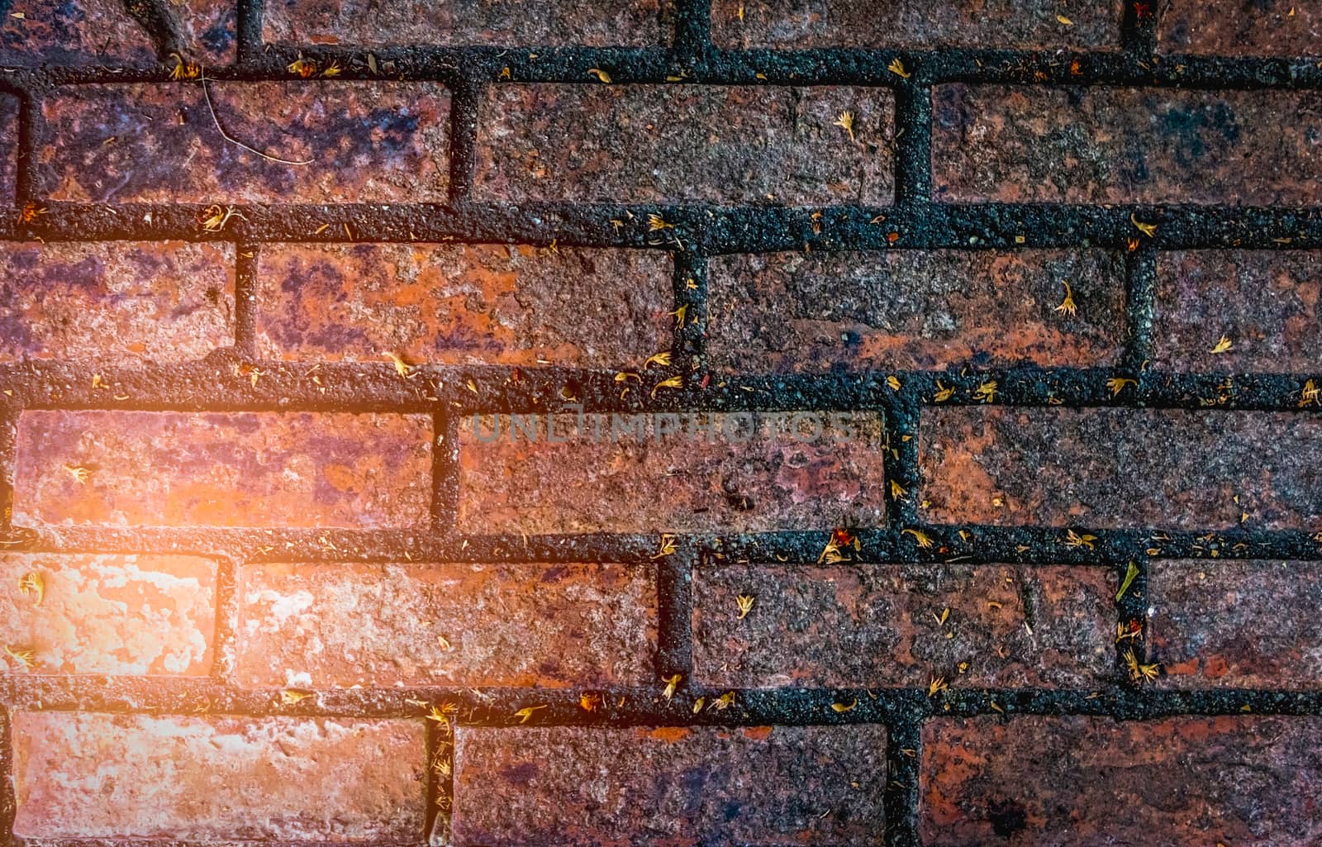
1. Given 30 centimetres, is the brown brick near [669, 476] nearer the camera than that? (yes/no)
No.
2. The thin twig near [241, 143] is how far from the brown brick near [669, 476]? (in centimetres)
27.6
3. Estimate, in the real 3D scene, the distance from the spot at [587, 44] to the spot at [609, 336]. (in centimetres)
15.0
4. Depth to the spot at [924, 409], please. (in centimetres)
45.8
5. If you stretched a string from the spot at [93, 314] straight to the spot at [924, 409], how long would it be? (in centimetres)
42.5
